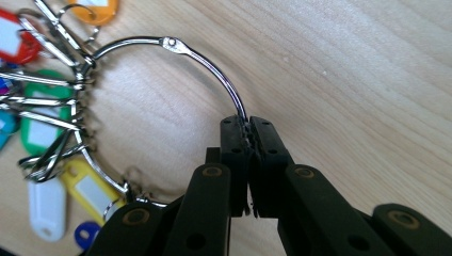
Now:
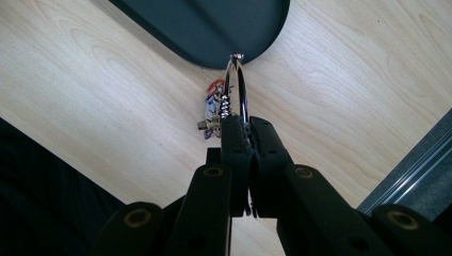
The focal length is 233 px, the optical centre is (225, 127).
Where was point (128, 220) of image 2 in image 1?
on the gripper
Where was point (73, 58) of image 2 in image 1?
out of view
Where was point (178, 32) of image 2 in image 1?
out of view
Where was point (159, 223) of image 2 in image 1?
on the gripper
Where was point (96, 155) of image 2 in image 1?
out of view
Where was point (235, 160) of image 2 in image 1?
on the gripper
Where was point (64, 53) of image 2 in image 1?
out of view
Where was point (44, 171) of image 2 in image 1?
out of view
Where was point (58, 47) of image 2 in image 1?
out of view
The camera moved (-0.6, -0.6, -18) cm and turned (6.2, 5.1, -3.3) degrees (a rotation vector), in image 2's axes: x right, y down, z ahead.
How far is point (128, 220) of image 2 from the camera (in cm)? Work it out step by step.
Same point in image 1: it moves with the camera, so can't triangulate
Depth ≈ 5.6 cm
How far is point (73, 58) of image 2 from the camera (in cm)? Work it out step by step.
Same point in image 1: out of view, so can't triangulate
Depth ≈ 27.3 cm
